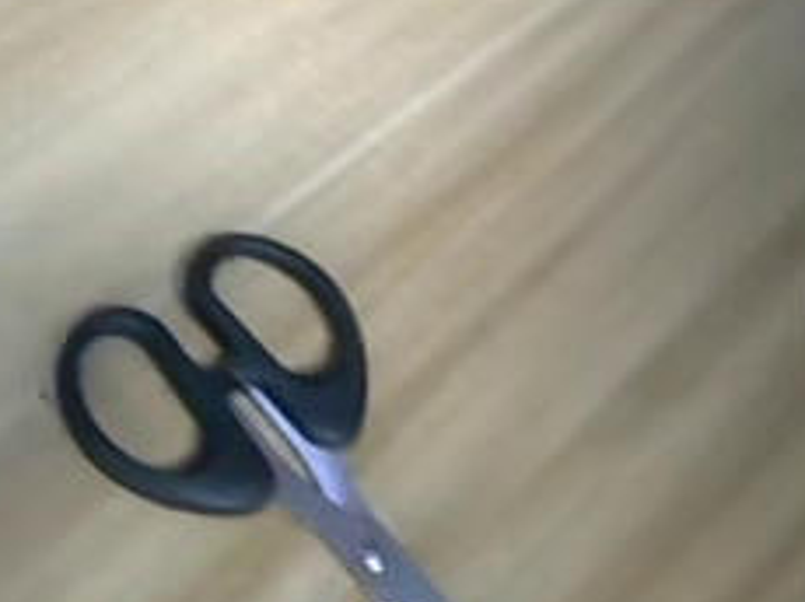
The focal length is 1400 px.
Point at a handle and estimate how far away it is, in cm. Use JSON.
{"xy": [225, 481], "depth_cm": 27.2}
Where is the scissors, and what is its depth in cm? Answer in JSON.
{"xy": [278, 421], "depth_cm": 28.6}
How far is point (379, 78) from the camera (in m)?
0.346
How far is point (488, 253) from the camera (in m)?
0.323
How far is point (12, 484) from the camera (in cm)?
27.9
